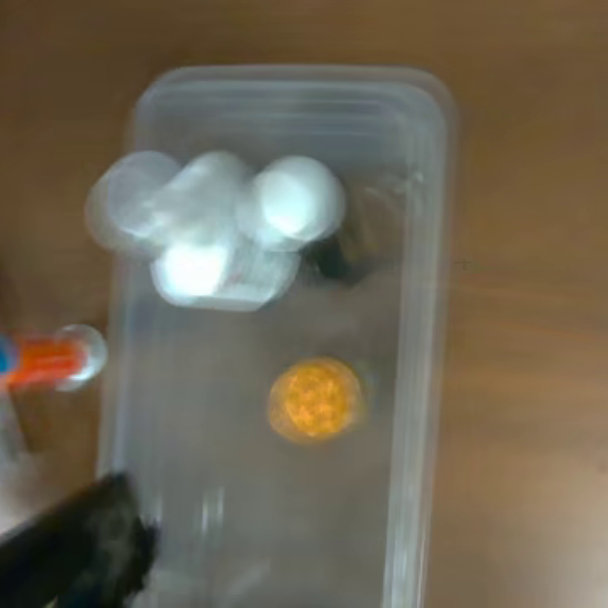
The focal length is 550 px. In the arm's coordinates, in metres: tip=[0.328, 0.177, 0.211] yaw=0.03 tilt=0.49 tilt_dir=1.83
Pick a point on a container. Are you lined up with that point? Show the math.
Container: pixel (289, 517)
Going straight down, the gripper lands at: (421, 381)
Offset right in the image ~ -0.078 m
Offset up in the image ~ -0.082 m
Image right, in the arm's axes = (cos(yaw), sin(yaw)) = (cos(0.03), sin(0.03)) = (1.000, 0.030)
Image up, in the arm's axes = (-sin(yaw), cos(yaw)) = (-0.030, 1.000)
Move = offset right * image right + offset up * image up = -0.078 * (1.000, 0.030) + (-0.082) * (-0.030, 1.000) = (-0.076, -0.084) m
Goal = tip + move = (0.328, 0.177) + (-0.076, -0.084) = (0.252, 0.093) m
Length of the move = sqrt((-0.076)**2 + (-0.084)**2) = 0.113 m
Lined up (within 0.02 m)? 0.113 >= 0.02, so no
